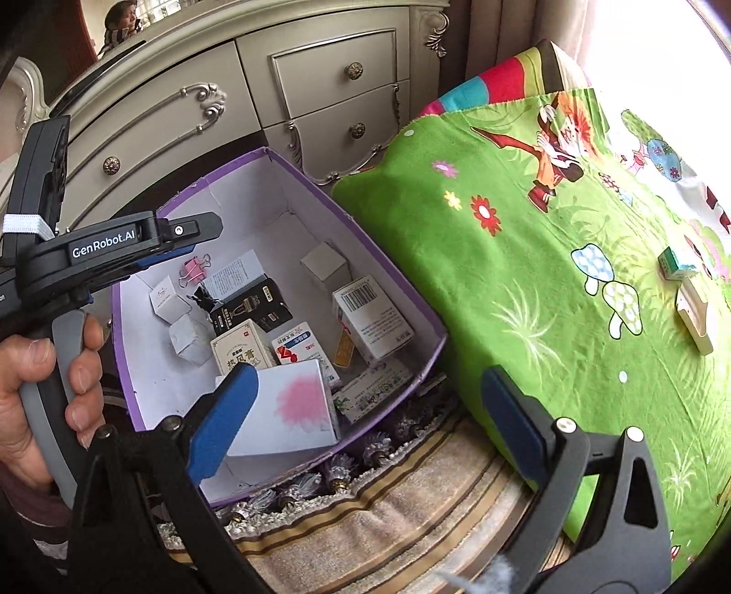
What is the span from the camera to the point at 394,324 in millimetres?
226

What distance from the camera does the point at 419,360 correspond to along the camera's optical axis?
0.240m

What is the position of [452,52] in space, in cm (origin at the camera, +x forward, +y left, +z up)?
(36.6, -14.9, 42.1)

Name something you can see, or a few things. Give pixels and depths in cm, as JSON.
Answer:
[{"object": "green blanket", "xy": [525, 320], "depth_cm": 17.2}]

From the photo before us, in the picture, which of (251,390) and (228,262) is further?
(228,262)

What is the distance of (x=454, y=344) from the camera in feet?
0.539

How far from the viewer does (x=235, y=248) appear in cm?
36.2

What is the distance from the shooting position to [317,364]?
0.643 feet

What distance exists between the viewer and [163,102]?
0.752 ft

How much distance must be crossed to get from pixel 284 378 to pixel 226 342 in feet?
0.304

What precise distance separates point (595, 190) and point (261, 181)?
42.3cm

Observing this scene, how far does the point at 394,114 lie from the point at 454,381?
1.539 feet

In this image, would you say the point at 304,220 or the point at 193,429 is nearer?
the point at 193,429

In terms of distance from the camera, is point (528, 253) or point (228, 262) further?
point (228, 262)

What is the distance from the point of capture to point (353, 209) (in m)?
0.235

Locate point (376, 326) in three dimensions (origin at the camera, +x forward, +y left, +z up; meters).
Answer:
(0.224, -0.005, -0.034)

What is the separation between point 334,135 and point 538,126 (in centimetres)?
30.7

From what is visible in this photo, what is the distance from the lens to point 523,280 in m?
0.186
